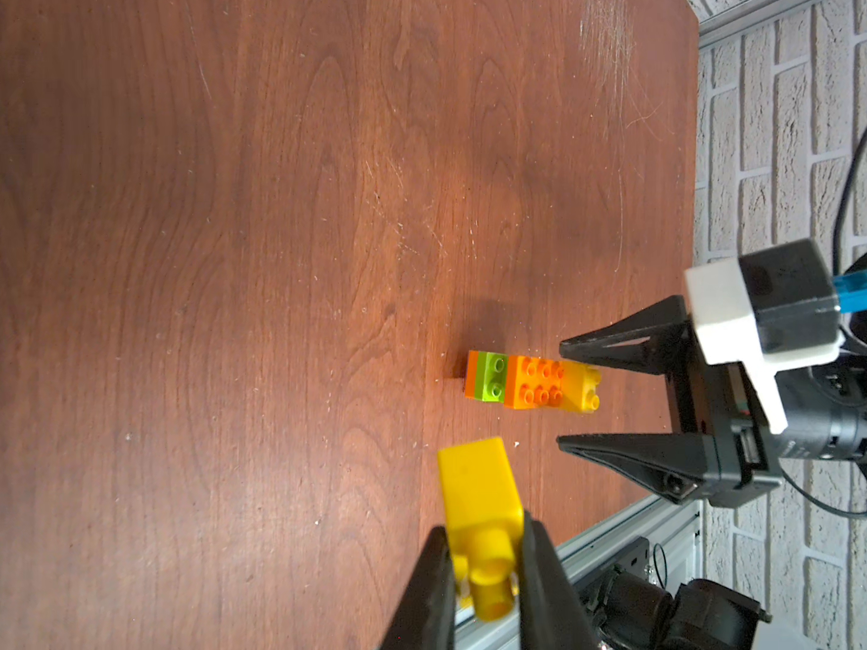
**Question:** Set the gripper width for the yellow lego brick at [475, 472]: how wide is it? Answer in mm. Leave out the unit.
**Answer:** 14

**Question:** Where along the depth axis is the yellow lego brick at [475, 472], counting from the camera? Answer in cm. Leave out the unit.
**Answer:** 8.1

